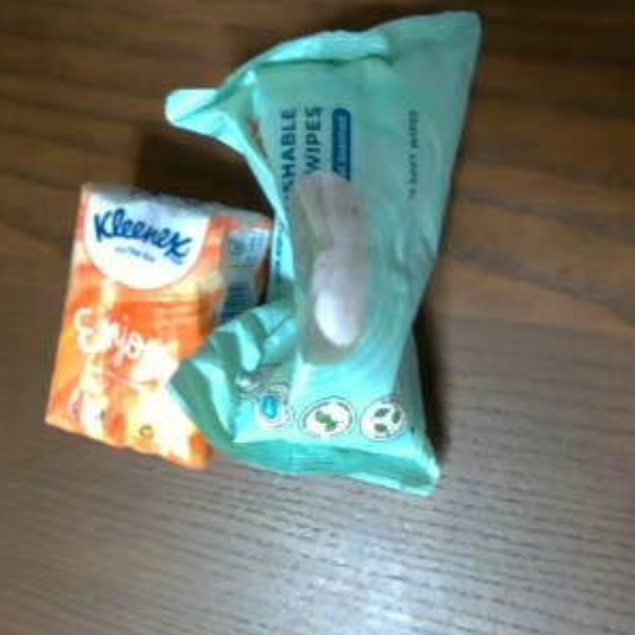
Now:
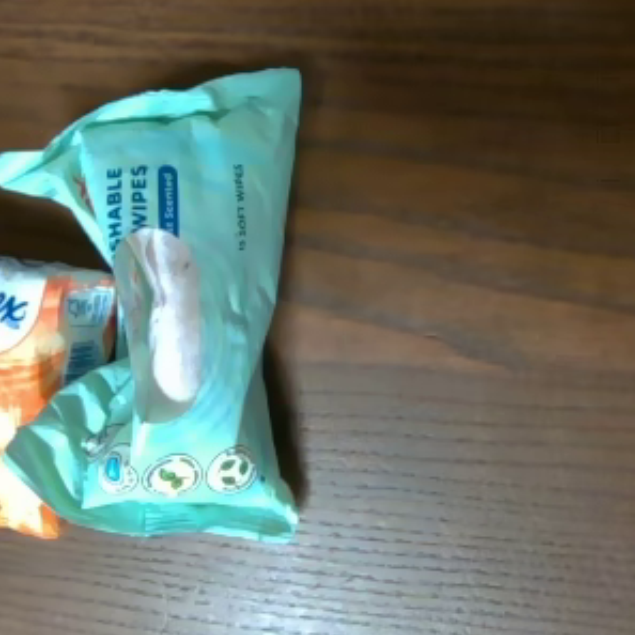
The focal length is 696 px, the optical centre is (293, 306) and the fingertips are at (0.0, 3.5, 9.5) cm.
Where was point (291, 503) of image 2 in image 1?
[433, 457]
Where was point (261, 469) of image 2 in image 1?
[412, 420]
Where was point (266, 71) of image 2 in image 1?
[444, 14]
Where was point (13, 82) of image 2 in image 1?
[179, 21]
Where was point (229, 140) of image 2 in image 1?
[404, 84]
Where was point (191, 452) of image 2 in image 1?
[348, 396]
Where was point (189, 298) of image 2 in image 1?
[355, 244]
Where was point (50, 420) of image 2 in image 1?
[209, 355]
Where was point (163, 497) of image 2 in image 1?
[315, 438]
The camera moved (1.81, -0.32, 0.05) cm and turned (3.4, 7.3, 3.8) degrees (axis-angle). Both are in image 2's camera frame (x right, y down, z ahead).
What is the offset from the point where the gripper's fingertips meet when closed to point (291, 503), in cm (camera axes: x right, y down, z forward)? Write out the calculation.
Match in image 1: (433, 457)
Lens distortion: small
Without the rotation = (433, 457) rotated by (-3.4, -7.3, -3.8) degrees = (355, 491)
Parallax in x = 355 - 291 = 64 px
Pixels from centre = 355 - 293 = 62 px
Depth = (focal length * move right - pixels from centre * move ahead) / parallax = (696 * 1.81 - 62 * 0.05) / 64 = (1259.76 - 3.1) / 64 = 1256.66 / 64 = 19.6 cm
Right of the camera = (x - centre x) * depth / focal length = (291 - 293) * 19.6 / 696 = -0.1 cm
Down from the camera = (y - centre y) * depth / focal length = (503 - 306) * 19.6 / 696 = 5.5 cm
Offset = (right, down, depth) - fingertips = (-0.1, 5.5, 19.6) - (0.0, 3.5, 9.5) = (-0.1, 2.0, 10.1) cm
If I closed now, would that point be between the fingertips? no
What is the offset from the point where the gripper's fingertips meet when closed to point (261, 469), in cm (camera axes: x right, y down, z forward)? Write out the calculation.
Match in image 1: (412, 420)
Lens distortion: small
Without the rotation = (412, 420) rotated by (-3.4, -7.3, -3.8) degrees = (332, 456)
Parallax in x = 332 - 261 = 71 px
Pixels from centre = 332 - 293 = 39 px
Depth = (focal length * move right - pixels from centre * move ahead) / parallax = (696 * 1.81 - 39 * 0.05) / 71 = (1259.76 - 1.95) / 71 = 1257.81 / 71 = 17.7 cm
Right of the camera = (x - centre x) * depth / focal length = (261 - 293) * 17.7 / 696 = -0.8 cm
Down from the camera = (y - centre y) * depth / focal length = (469 - 306) * 17.7 / 696 = 4.1 cm
Offset = (right, down, depth) - fingertips = (-0.8, 4.1, 17.7) - (0.0, 3.5, 9.5) = (-0.8, 0.6, 8.2) cm
If I closed now, would that point be between the fingertips? no
